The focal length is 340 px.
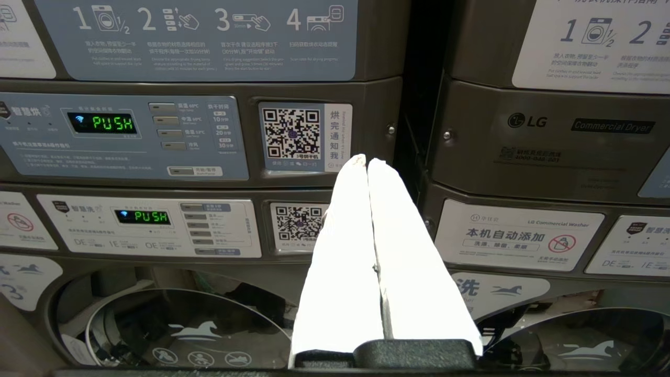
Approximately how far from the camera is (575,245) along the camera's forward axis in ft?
1.473

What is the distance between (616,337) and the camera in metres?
0.597

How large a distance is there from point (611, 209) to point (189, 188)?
0.519 meters

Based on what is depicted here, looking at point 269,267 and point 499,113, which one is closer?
point 499,113

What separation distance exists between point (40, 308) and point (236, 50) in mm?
642

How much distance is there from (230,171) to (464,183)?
11.06 inches

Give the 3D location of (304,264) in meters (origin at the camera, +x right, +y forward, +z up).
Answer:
(-0.046, 0.514, -0.108)

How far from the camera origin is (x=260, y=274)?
0.526 meters

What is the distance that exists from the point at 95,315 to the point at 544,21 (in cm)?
81.2

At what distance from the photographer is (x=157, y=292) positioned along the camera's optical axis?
586mm

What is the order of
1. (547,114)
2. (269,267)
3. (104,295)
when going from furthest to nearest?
1. (104,295)
2. (269,267)
3. (547,114)

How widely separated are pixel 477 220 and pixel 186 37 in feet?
1.279

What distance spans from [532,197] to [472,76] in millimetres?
171

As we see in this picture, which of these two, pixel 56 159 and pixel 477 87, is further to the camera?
pixel 56 159

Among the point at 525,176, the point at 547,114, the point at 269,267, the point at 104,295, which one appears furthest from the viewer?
the point at 104,295

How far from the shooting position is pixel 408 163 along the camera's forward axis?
47.4 centimetres

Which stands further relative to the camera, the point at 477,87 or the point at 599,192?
the point at 599,192

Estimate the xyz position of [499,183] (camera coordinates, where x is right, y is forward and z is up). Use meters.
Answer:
(0.195, 0.405, 0.011)

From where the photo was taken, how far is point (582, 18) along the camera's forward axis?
29.7 centimetres

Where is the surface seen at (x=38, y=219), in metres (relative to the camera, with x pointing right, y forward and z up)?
(-0.417, 0.479, -0.038)

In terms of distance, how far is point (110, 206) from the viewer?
0.448 meters

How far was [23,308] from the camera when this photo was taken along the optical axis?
2.059 feet

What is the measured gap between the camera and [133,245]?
1.607 feet
